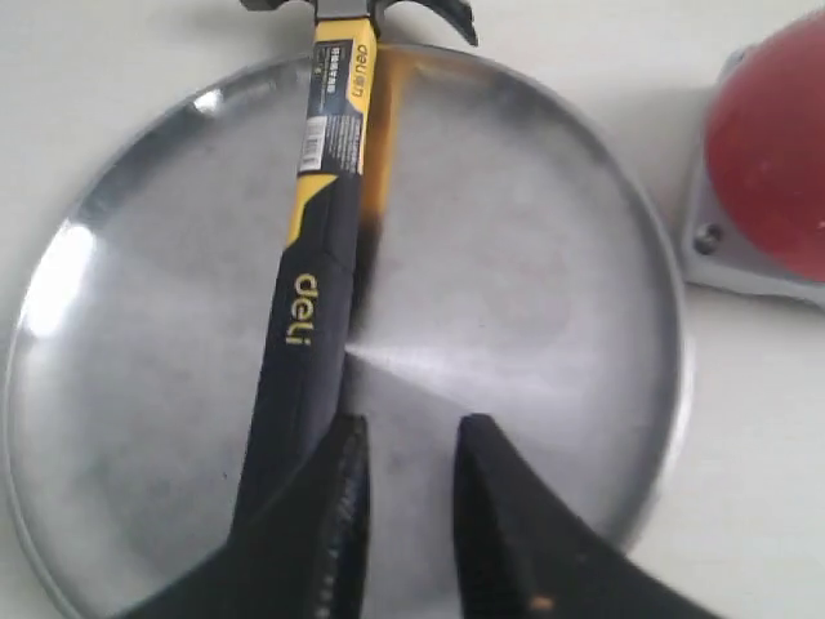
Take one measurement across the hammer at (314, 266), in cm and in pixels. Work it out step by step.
True size ≈ 2.9 cm
Endpoints: (279, 261), (353, 272)
Size in pixels = √((353 − 279)² + (272 − 261)²) = 75 px
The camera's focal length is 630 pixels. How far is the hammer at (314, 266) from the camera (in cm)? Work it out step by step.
Distance from the camera = focal length × true size ÷ size in pixels = 630 × 2.9 ÷ 75 = 24.4 cm
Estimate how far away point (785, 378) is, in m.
0.23
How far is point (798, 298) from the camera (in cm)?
22.6
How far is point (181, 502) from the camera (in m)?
0.25
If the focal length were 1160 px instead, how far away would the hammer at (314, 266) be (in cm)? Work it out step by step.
Distance from the camera = focal length × true size ÷ size in pixels = 1160 × 2.9 ÷ 75 = 44.9 cm
